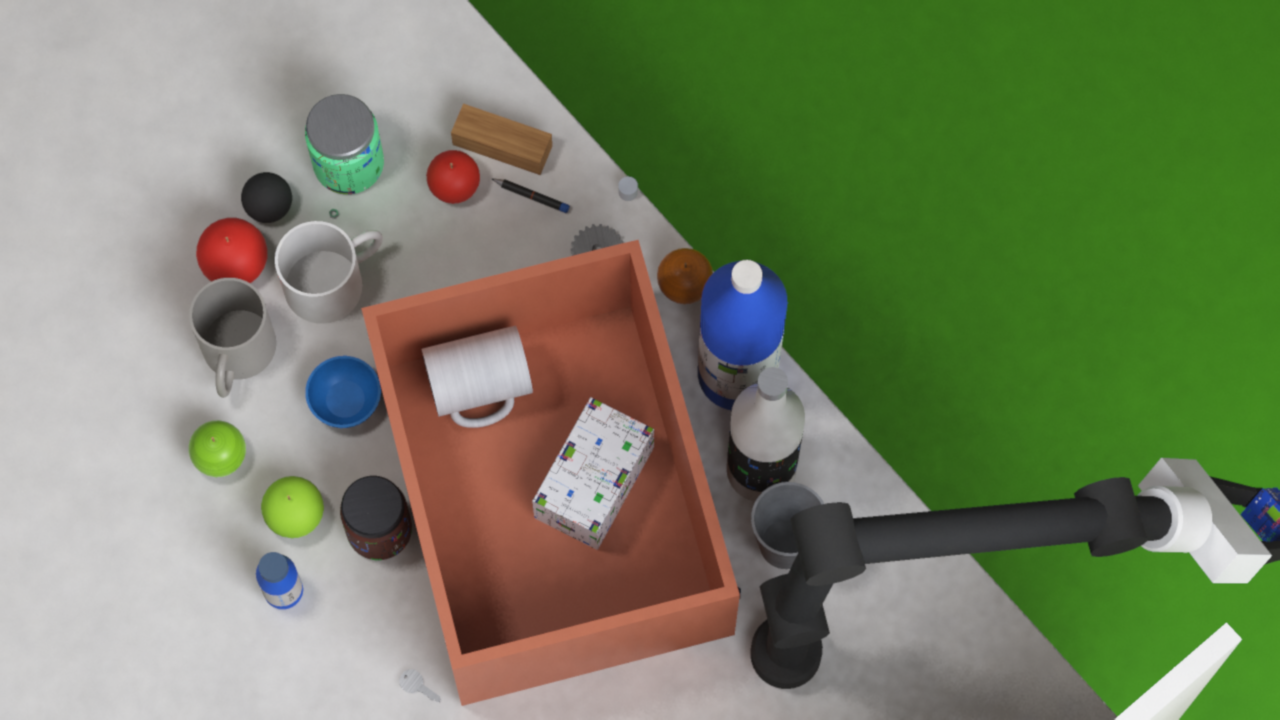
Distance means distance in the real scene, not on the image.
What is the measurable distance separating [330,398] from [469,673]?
0.398m

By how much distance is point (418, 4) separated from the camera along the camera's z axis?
11.546 feet

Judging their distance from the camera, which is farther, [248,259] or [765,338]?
[248,259]

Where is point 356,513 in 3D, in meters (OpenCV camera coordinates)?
(-0.297, 0.161, 3.224)

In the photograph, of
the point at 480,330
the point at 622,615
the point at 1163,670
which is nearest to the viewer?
the point at 622,615

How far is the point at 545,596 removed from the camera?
3292 millimetres

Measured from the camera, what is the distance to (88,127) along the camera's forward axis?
136.61 inches

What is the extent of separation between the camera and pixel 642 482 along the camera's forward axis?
333.3cm

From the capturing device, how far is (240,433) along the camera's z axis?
3.315 meters

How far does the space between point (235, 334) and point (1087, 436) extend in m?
1.209

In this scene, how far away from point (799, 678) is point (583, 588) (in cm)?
25.3

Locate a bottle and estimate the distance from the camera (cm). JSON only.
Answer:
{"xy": [764, 435], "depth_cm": 313.4}

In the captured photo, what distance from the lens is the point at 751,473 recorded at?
10.615 feet

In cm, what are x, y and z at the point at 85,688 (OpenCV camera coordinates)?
(-58.8, 34.8, 326.2)

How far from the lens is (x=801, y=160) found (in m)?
4.134

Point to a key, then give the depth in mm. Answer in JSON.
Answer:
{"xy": [416, 684], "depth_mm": 3260}

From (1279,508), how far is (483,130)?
37.93 inches

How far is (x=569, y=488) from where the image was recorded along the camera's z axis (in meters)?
3.260
